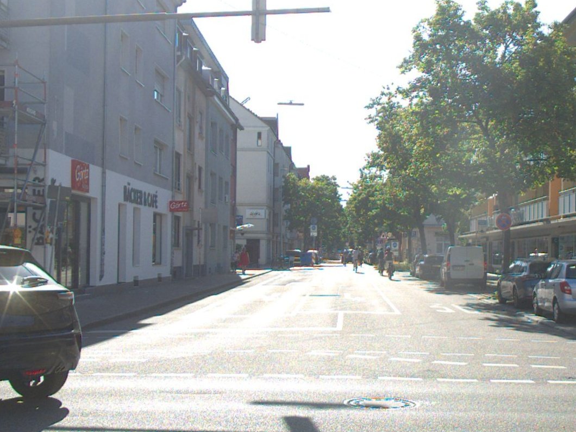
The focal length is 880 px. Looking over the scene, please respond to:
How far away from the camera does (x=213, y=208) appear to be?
52222 mm

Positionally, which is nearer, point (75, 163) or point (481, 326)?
point (481, 326)

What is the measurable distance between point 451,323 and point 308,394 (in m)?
11.3

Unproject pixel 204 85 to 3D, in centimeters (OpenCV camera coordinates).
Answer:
(-438, -650, 4647)

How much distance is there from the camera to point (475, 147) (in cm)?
3599

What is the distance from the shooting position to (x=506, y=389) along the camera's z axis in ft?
32.1

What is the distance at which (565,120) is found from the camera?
3110cm

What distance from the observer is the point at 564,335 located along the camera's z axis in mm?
17937

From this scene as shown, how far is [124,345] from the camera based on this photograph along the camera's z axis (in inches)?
603

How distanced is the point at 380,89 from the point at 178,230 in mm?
26886

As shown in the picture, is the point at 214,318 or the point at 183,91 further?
the point at 183,91

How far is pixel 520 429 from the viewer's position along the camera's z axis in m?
7.37

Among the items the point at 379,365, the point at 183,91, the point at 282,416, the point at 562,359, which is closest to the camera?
the point at 282,416

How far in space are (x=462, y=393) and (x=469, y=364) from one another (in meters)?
3.05

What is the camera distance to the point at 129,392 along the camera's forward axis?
370 inches

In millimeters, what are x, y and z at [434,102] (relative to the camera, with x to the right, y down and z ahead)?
(5141, -3787, 30615)

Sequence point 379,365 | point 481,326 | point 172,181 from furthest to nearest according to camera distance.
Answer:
1. point 172,181
2. point 481,326
3. point 379,365

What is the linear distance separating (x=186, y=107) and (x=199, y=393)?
113 feet

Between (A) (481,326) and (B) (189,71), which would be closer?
(A) (481,326)

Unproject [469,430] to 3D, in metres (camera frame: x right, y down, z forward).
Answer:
(1.55, 1.74, 7.37)

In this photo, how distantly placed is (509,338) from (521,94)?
1339 cm

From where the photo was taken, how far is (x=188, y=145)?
4495 centimetres

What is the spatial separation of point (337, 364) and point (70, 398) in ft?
14.3
